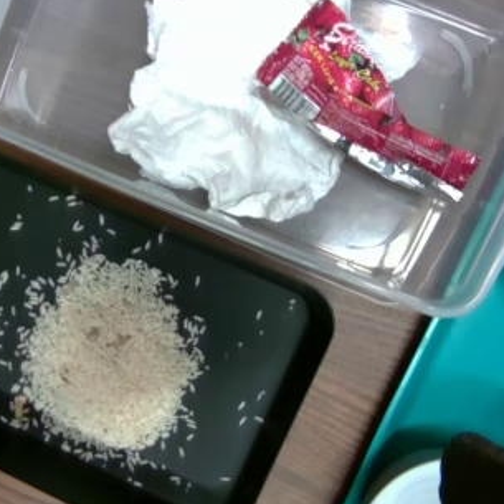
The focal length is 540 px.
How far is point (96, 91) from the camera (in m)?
0.361
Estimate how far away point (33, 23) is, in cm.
36.0
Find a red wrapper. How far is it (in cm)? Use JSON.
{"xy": [321, 75], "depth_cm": 31.3}
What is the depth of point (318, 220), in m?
0.346
